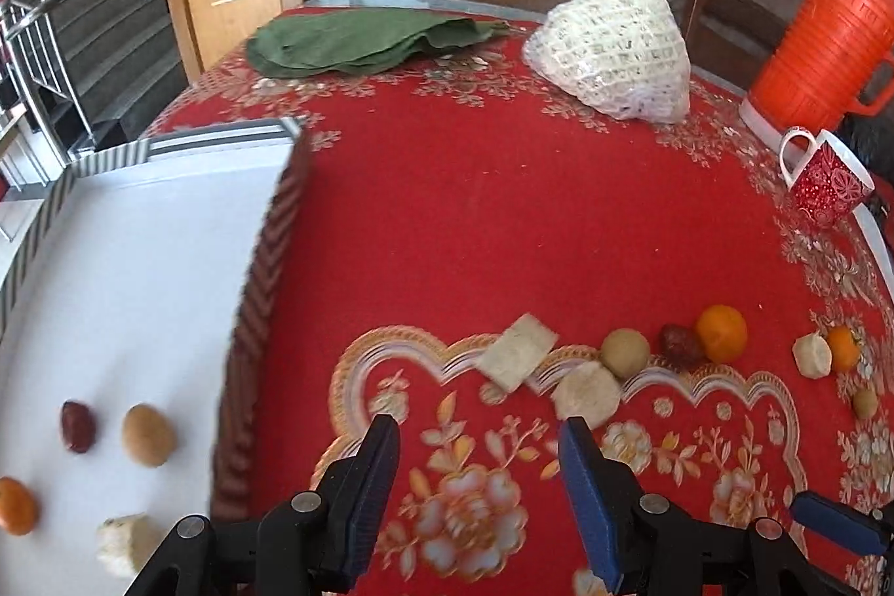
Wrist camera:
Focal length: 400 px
will need to grip the pale chunk seen at (513, 357), how wide is it
(in millimetres) A rough figure will do.
19
For the round brown fruit seen at (149, 437) and the green cloth, which is farther from the camera?
green cloth
I'm curious how long the pale chunk seen at (513, 357) is. (in millimetres) A rough figure will do.
31
